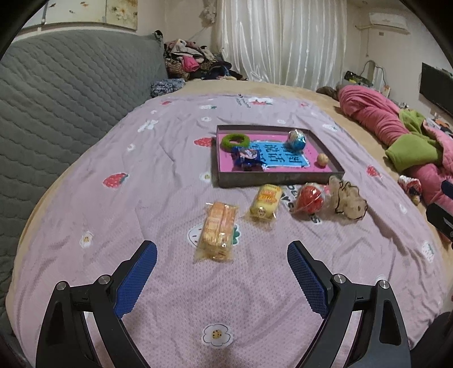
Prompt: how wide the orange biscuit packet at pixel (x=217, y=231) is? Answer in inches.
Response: 1.8 in

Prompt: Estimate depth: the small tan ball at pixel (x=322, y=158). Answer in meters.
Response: 0.385 m

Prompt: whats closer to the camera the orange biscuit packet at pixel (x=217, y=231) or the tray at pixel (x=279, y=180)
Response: the orange biscuit packet

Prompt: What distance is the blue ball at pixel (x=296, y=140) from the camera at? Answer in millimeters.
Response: 422 mm

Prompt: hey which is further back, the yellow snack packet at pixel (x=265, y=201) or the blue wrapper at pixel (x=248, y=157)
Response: the blue wrapper

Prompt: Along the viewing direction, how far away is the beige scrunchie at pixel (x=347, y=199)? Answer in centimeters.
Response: 25.2 cm

